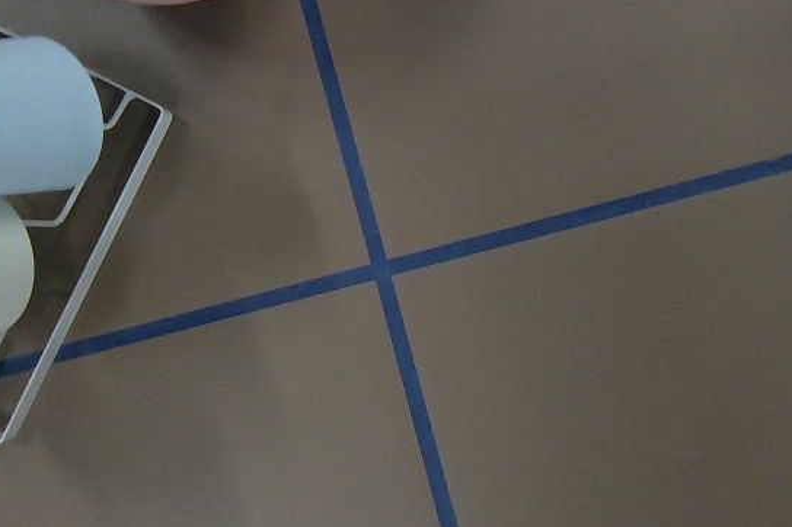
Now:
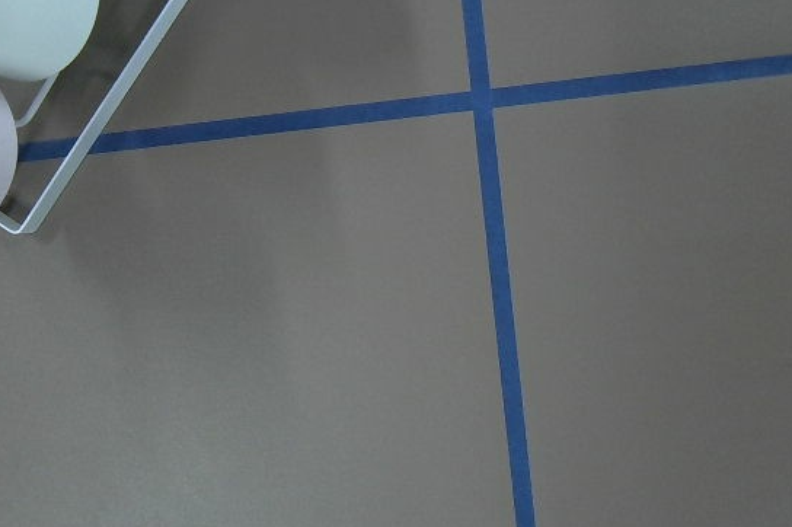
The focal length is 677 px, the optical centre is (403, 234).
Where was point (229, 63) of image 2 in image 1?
[163, 269]
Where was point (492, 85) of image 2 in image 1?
[388, 256]
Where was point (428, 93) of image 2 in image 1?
[335, 271]
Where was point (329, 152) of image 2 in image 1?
[258, 333]
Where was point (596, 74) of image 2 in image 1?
[474, 235]
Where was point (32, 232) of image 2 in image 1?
[13, 437]
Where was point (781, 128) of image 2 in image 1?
[640, 258]
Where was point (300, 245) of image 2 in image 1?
[244, 417]
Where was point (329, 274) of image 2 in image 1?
[272, 439]
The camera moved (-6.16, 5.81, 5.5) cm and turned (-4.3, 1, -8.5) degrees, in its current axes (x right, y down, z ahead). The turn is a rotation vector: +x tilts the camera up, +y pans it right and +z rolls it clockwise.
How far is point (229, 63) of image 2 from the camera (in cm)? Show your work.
Match in image 1: (163, 269)
Lens distortion: small
With the camera's turn undone = (163, 269) rotated by (4.3, -1, 8.5) degrees = (151, 181)
Disparity in y = 181 - 63 = 118 px
Pixels from centre = 181 - 234 = -53 px
Depth = (focal length × move down - pixels from centre × move ahead) / disparity = (677 × 5.81 - (-53) × 5.5) / 118 = (3933.37 - (-291.5)) / 118 = 4224.87 / 118 = 35.8 cm
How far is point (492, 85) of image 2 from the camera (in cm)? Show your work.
Match in image 1: (388, 256)
Lens distortion: small
With the camera's turn undone = (388, 256) rotated by (4.3, -1, 8.5) degrees = (377, 202)
Disparity in y = 202 - 85 = 117 px
Pixels from centre = 202 - 234 = -32 px
Depth = (focal length × move down - pixels from centre × move ahead) / disparity = (677 × 5.81 - (-32) × 5.5) / 117 = (3933.37 - (-176)) / 117 = 4109.37 / 117 = 35.1 cm
